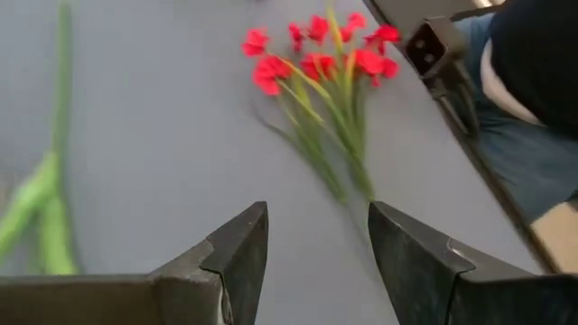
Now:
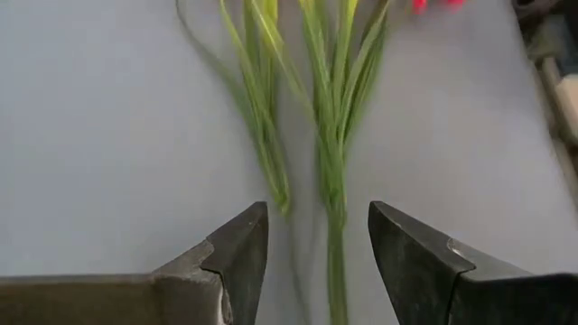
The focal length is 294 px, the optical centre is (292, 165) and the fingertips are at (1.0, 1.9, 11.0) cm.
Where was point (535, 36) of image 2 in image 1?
[433, 88]
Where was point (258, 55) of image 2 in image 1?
[307, 125]
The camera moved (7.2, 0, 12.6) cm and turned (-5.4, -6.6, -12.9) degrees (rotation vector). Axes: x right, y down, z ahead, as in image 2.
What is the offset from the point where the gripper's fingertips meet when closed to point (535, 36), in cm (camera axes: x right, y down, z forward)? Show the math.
Match in image 1: (433, 88)
Lens distortion: small
With the camera's turn undone = (433, 88) rotated by (5.4, 6.6, 12.9) degrees = (500, 92)
Parallax in y = 92 − 36 = 56 px
Pixels from centre = 92 − 165 = -73 px
Depth = (focal length × move down − pixels from centre × move ahead) ÷ parallax = (294 × 0 − (-73) × 12.6) ÷ 56 = (0 − (-919.8)) ÷ 56 = 919.8 ÷ 56 = 16.4 cm
Right of the camera ≈ 13.8 cm
Down from the camera ≈ -7.3 cm
Offset = (right, down, depth) − fingertips = (13.8, -7.3, 16.4) − (1.0, 1.9, 11.0) = (12.8, -9.2, 5.4) cm
Between the fingers? no
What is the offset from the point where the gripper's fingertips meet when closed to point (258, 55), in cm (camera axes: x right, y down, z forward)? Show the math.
Match in image 1: (307, 125)
Lens distortion: small
With the camera's turn undone = (307, 125) rotated by (5.4, 6.6, 12.9) degrees = (354, 104)
Parallax in x = 354 − 258 = 96 px
Pixels from centre = 354 − 292 = 62 px
Depth = (focal length × move right − pixels from centre × move ahead) ÷ parallax = (294 × 7.2 − 62 × 12.6) ÷ 96 = (2116.8 − 781.2) ÷ 96 = 1335.6 ÷ 96 = 13.9 cm
Right of the camera = (x − centre x) × depth ÷ focal length = (258 − 292) × 13.9 ÷ 294 = -1.6 cm
Down from the camera = (y − centre y) × depth ÷ focal length = (55 − 165) × 13.9 ÷ 294 = -5.2 cm
Offset = (right, down, depth) − fingertips = (-1.6, -5.2, 13.9) − (1.0, 1.9, 11.0) = (-2.6, -7.1, 2.9) cm
Between the fingers? no
